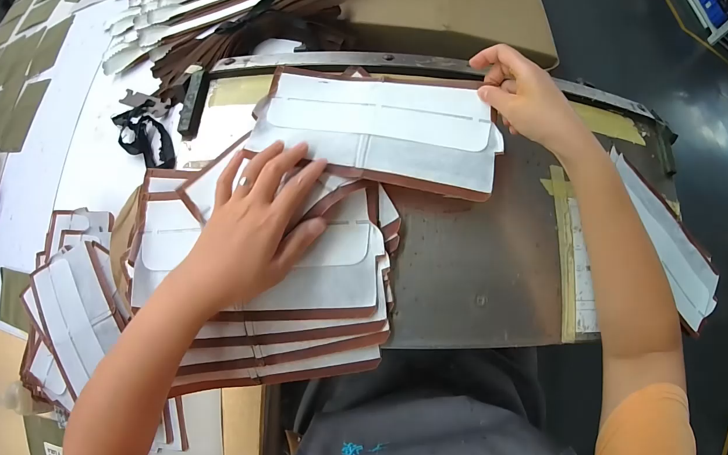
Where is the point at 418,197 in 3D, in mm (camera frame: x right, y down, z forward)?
(51, -28, 334)

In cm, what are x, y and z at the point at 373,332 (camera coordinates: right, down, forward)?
(0.9, 9.0, 30.0)

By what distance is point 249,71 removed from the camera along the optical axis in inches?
14.52

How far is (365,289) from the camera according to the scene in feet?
0.986

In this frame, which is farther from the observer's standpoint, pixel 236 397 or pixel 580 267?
pixel 236 397

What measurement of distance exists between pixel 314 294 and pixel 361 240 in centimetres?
6.1

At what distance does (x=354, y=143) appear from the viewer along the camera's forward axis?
31.9cm

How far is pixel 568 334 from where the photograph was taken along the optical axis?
30.9cm

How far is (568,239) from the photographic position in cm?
33.2

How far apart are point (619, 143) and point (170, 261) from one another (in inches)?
20.79

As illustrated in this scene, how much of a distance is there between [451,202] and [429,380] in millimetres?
266

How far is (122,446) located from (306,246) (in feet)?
0.748

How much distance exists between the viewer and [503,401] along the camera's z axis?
0.430m

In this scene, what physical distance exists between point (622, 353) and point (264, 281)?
31.7cm

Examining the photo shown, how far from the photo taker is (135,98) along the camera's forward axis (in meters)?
0.510

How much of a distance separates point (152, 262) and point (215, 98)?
191mm

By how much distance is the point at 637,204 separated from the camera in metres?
0.339

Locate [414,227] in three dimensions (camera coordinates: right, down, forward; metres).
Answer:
(0.047, 0.000, 0.329)

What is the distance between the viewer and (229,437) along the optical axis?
1.278 ft
